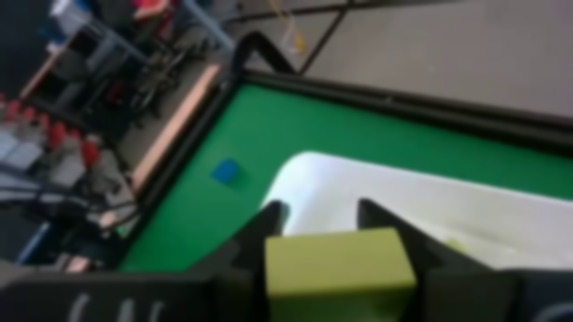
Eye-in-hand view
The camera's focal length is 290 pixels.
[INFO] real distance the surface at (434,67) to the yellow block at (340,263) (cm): 134.7
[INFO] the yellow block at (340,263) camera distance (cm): 6.4
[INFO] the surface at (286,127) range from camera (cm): 37.0
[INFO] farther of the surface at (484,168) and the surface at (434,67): surface at (434,67)
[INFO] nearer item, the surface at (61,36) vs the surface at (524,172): surface at (524,172)
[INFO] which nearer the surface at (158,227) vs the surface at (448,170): surface at (448,170)
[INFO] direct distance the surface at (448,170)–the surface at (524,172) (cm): 4.6
